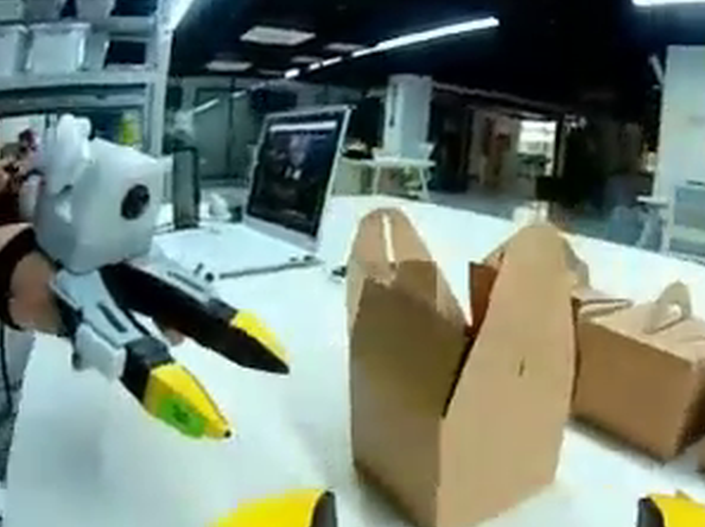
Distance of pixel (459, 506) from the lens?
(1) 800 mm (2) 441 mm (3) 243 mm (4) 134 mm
3
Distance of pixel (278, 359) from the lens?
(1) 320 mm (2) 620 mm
1
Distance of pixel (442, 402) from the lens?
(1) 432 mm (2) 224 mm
2
